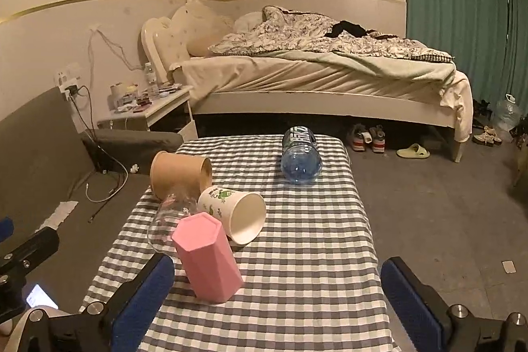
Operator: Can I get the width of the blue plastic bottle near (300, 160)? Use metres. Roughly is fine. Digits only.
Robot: 0.06
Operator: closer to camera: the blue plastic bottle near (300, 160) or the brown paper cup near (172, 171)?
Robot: brown paper cup
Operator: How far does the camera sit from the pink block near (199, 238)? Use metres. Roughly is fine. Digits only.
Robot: 0.22
